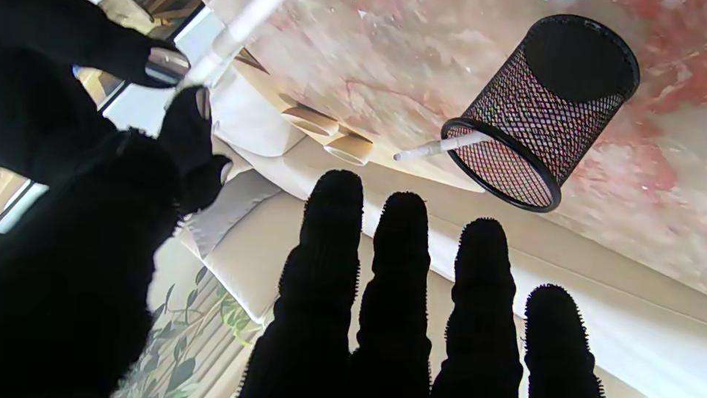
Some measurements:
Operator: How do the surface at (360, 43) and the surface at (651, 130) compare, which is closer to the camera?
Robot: the surface at (651, 130)
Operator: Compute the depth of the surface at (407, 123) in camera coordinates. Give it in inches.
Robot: about 22.9 in
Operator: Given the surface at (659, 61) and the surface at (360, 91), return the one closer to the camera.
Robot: the surface at (659, 61)
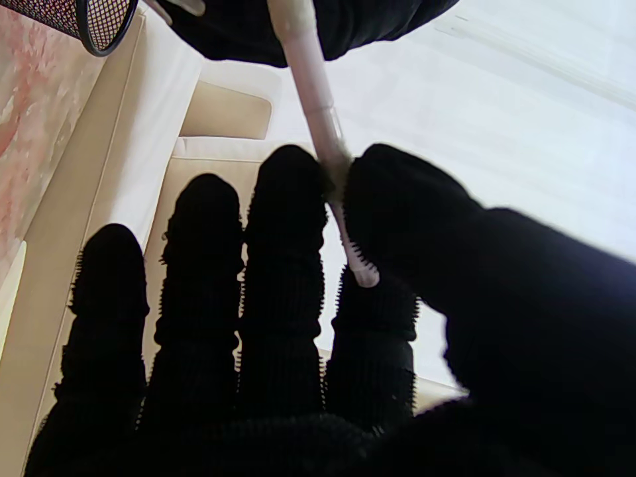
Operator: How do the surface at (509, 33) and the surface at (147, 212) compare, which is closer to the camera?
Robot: the surface at (147, 212)
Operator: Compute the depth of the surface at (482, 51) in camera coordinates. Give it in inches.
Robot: about 26.8 in
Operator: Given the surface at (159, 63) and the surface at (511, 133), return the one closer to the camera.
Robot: the surface at (159, 63)
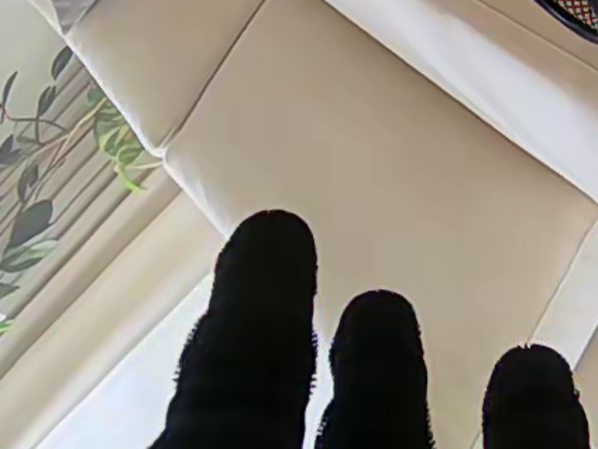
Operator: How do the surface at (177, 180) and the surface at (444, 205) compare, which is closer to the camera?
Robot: the surface at (444, 205)
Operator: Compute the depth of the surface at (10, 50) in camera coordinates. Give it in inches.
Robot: about 34.7 in
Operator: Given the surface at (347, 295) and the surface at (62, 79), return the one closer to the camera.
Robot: the surface at (347, 295)
